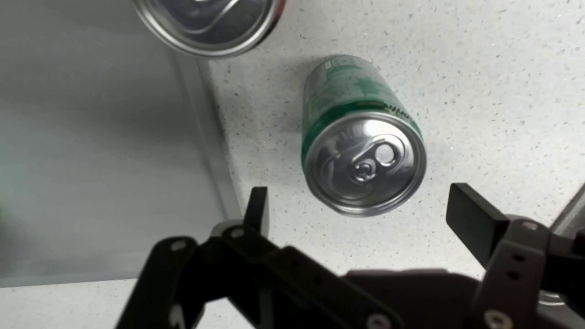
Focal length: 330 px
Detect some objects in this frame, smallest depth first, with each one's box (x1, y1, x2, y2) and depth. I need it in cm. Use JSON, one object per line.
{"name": "green soda can", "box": [301, 55, 426, 217], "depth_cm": 14.5}
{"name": "gray metal tray", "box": [0, 0, 241, 287], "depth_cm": 26.6}

